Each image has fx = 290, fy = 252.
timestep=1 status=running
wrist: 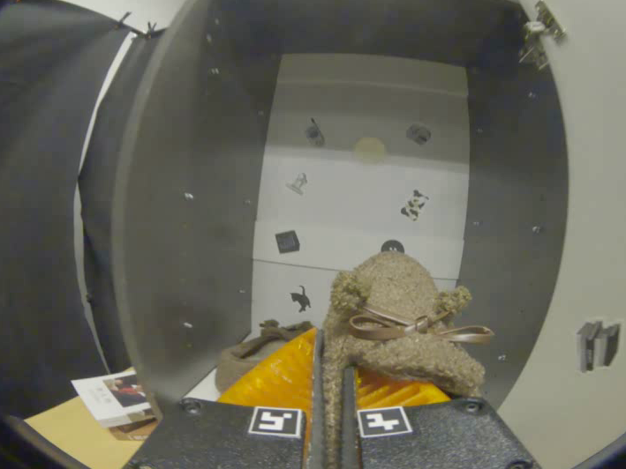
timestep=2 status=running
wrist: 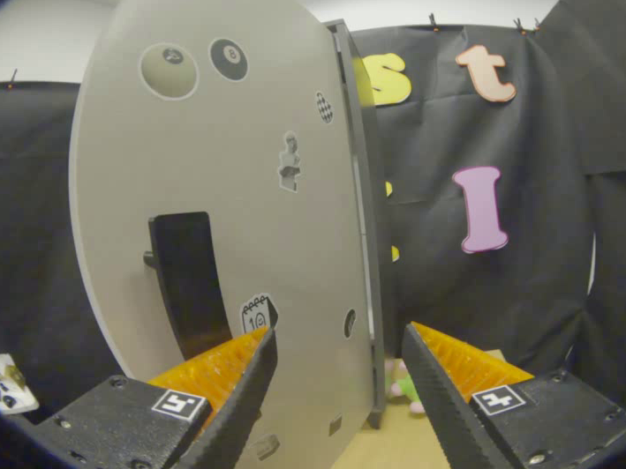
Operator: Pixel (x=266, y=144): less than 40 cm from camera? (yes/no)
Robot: yes
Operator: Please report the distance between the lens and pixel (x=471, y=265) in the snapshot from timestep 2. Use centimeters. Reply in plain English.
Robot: Pixel (x=471, y=265) in the snapshot from timestep 2 sits about 90.3 cm away.
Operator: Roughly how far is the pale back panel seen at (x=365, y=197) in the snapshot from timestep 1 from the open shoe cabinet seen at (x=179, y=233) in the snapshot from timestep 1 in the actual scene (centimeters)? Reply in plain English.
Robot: Looks like 29.8 cm.
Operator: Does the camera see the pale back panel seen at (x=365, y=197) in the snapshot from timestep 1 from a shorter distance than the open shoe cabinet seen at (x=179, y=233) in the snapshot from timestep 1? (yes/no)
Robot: no
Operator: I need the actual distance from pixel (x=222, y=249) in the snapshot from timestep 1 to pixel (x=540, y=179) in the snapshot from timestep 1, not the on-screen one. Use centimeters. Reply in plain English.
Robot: My estimate is 39.2 cm.
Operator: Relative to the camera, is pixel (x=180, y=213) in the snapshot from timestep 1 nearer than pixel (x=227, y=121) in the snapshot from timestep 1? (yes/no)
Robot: yes
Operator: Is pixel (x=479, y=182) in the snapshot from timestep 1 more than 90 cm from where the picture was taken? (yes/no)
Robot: no
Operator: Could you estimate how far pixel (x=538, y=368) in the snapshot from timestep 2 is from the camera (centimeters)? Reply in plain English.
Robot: About 80.5 cm from the camera.
